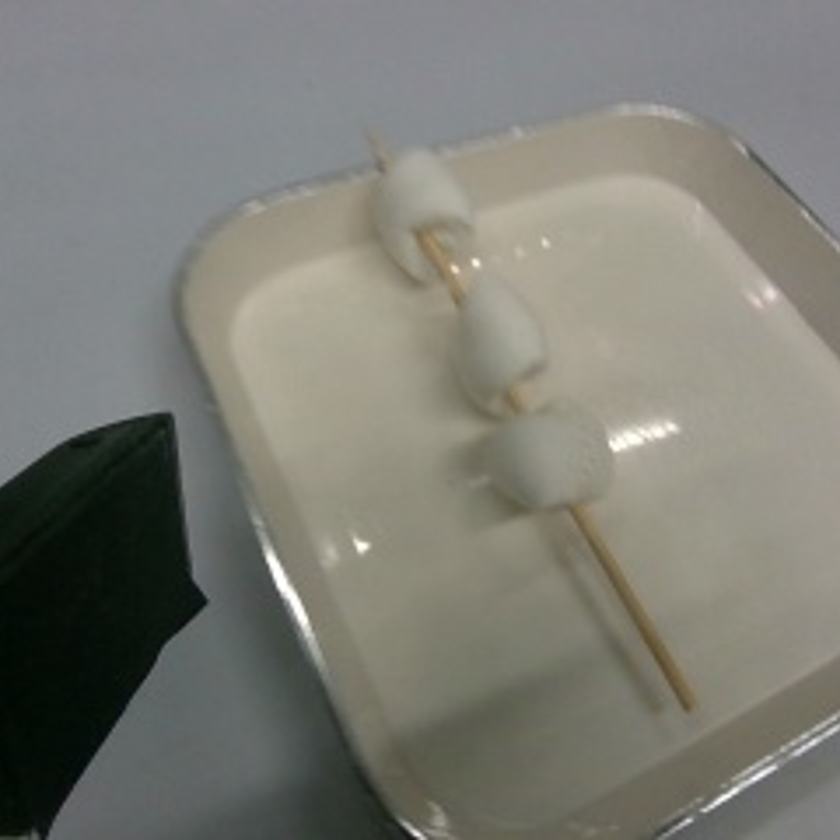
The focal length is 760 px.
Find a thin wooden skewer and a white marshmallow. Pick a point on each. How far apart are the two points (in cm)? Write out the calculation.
Thin wooden skewer: at (435, 253), depth: about 18.2 cm
White marshmallow: at (421, 201), depth: about 18.3 cm
Difference in the image plane: about 1.3 cm
Depth difference = 18.3 - 18.2 = 0.1 cm
Total distance = sqrt(difference in the image plane^2 + depth difference^2) = sqrt(1.3^2 + 0.1^2) = 1.3 cm
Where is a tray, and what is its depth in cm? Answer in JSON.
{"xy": [757, 372], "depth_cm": 18.5}
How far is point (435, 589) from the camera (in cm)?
15.0
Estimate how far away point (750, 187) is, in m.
0.201
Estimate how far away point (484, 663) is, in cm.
14.3
